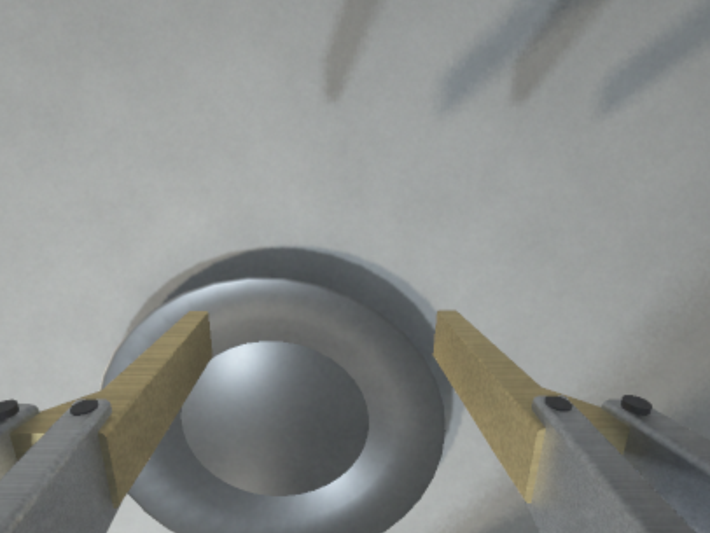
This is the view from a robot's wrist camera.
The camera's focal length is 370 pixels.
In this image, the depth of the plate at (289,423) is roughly 27 cm.
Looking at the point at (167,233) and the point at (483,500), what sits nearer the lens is the point at (167,233).
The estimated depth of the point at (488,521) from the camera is 32 cm.
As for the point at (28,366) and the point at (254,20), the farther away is the point at (28,366).
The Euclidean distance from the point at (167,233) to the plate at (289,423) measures 16 cm.
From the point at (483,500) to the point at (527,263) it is 21 cm.
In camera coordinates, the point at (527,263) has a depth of 25 cm.
